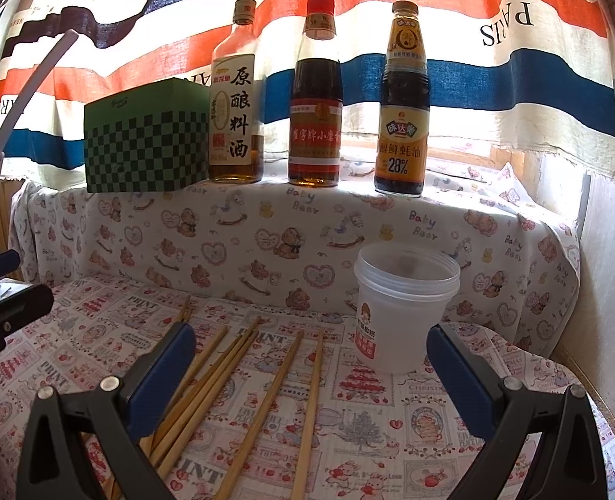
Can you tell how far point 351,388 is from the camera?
8.5 in.
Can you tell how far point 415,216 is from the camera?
10.7 in.
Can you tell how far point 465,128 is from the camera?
11.5 in.
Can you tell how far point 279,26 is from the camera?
10.3 in.
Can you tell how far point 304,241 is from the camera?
12.0 in.
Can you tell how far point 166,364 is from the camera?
3.1 in.
